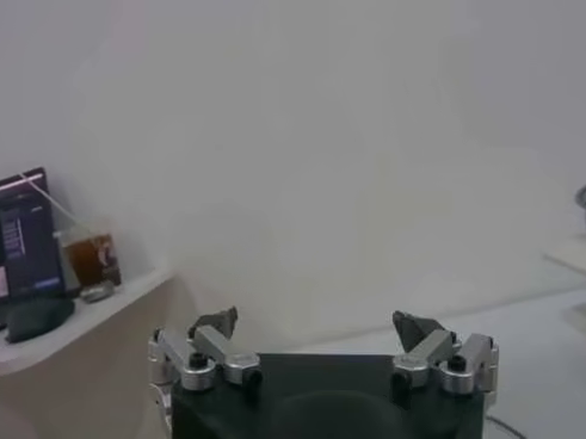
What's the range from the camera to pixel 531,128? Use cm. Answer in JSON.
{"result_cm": 60.9}

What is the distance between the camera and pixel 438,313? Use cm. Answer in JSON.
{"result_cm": 66.9}

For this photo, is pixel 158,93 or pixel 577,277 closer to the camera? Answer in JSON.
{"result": "pixel 577,277"}

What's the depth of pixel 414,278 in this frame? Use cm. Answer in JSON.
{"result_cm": 67.6}

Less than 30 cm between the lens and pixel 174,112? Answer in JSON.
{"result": false}

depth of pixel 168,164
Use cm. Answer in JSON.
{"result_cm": 74.5}

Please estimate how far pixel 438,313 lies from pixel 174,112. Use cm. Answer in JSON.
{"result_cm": 59.3}

